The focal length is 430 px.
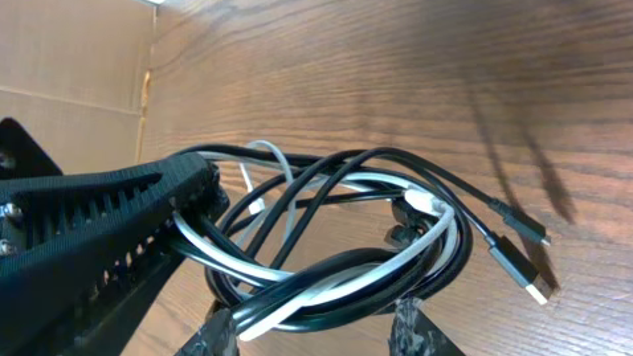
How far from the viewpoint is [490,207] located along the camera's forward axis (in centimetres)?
26.0

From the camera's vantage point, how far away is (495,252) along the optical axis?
24.2cm

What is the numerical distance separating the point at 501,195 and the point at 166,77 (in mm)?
659

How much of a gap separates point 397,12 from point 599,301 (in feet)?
0.814

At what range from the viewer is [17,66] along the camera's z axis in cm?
71.2

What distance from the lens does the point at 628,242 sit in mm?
213

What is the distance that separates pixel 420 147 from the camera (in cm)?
31.7

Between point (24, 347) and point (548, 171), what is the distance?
0.254 meters

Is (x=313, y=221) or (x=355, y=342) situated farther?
(x=313, y=221)

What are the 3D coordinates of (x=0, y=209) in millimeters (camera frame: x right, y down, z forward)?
(-94, 9, 123)

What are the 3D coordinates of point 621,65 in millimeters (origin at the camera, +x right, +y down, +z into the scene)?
(156, -57, 225)

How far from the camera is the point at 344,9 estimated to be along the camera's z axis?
1.318 ft

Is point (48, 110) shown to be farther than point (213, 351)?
Yes

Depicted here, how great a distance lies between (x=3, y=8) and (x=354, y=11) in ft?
2.094

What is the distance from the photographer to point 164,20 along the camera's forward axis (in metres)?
0.807

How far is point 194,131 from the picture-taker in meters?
0.645

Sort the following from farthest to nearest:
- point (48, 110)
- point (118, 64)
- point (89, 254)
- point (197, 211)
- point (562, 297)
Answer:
1. point (118, 64)
2. point (48, 110)
3. point (562, 297)
4. point (197, 211)
5. point (89, 254)

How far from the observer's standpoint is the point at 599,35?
23.5 centimetres

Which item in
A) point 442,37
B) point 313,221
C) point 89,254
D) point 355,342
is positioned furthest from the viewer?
point 313,221

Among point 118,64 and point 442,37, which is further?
point 118,64

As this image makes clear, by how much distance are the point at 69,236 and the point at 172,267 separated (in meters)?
0.034

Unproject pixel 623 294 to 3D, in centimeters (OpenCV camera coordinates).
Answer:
(15.0, 5.7, 21.1)

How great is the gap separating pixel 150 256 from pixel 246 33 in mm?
464
